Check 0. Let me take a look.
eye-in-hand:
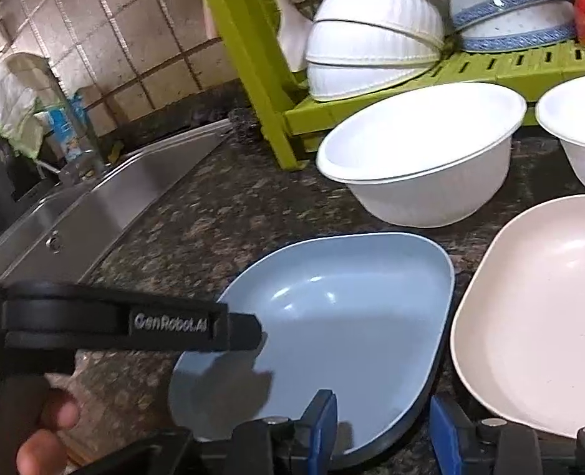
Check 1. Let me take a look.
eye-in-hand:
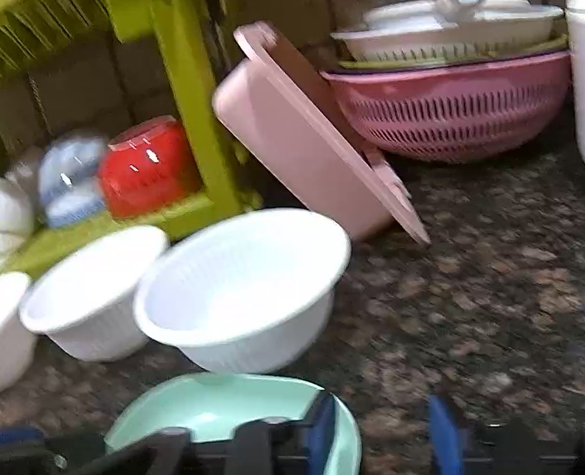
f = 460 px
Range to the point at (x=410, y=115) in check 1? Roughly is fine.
It's roughly 40 centimetres from the lens.
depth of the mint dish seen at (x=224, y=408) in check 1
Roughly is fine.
Looks like 24 centimetres.
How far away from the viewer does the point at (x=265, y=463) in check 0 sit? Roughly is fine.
Looks like 7 centimetres.
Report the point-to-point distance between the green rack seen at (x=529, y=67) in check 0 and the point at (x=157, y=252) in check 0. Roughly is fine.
About 37 centimetres apart.
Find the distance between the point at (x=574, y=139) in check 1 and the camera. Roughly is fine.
Around 46 centimetres.
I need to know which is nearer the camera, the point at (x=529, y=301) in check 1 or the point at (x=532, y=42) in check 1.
The nearer one is the point at (x=529, y=301) in check 1.
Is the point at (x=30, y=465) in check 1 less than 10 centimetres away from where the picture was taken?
Nope
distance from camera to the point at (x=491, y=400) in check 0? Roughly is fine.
Approximately 14 centimetres.
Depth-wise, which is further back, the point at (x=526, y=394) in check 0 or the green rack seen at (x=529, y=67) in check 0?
The green rack seen at (x=529, y=67) in check 0 is the more distant one.
